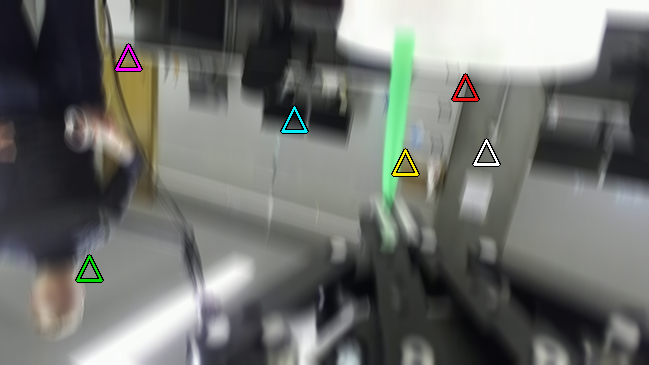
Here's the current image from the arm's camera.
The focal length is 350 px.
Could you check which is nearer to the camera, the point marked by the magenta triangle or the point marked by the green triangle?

point marked by the green triangle

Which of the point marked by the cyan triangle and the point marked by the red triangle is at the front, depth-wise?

point marked by the red triangle

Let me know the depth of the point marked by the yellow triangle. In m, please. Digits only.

3.09

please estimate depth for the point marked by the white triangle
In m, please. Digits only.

2.92

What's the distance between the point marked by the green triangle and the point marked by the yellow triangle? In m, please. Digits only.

2.70

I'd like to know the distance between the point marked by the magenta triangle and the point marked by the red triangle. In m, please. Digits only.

3.84

